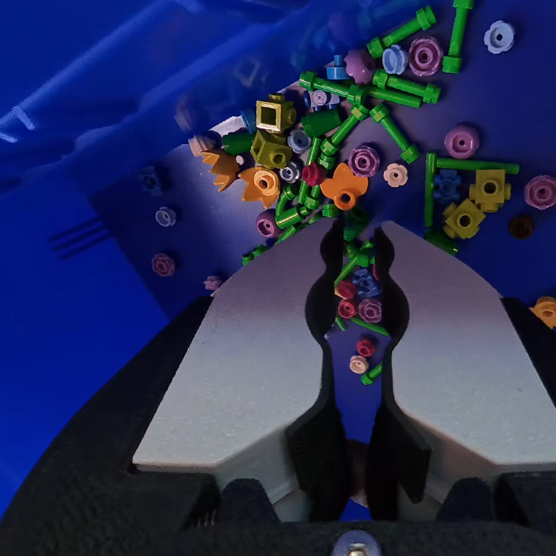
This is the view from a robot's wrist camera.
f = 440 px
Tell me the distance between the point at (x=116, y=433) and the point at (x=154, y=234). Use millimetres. 124
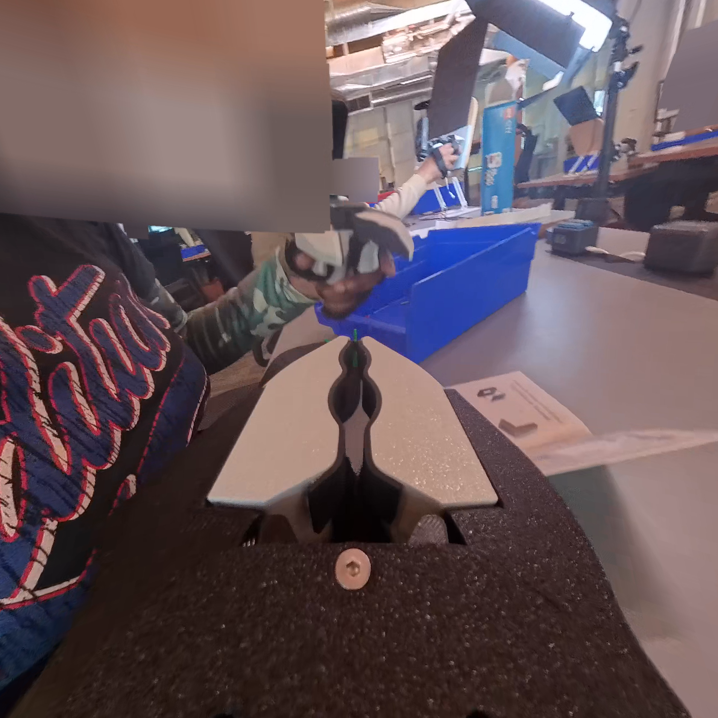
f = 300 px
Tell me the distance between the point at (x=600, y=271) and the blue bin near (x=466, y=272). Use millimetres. 305
